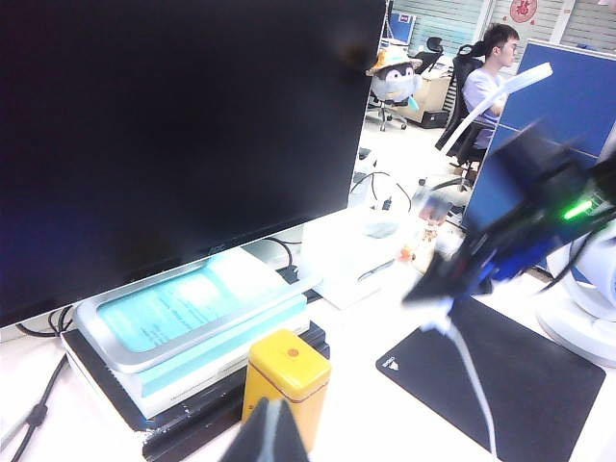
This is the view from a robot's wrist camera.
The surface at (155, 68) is 40.2 centimeters above the table.
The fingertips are 40.2 centimeters off the table.
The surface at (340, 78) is 39.0 centimeters above the table.
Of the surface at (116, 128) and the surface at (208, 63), the surface at (116, 128) is lower.
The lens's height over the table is 48.1 centimeters.
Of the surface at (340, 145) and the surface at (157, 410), the surface at (157, 410) is lower.
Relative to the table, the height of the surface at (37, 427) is 0.0 centimeters.
